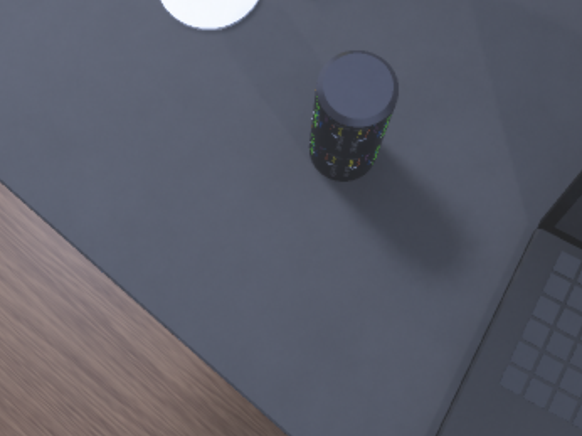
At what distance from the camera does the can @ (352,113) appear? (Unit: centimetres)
54.8 centimetres.

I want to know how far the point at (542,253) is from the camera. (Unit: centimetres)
65.4 centimetres.

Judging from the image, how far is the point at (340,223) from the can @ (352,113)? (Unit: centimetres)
14.0 centimetres.

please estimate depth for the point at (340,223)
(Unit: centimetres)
66.9 centimetres.

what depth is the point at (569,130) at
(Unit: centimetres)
69.0 centimetres.

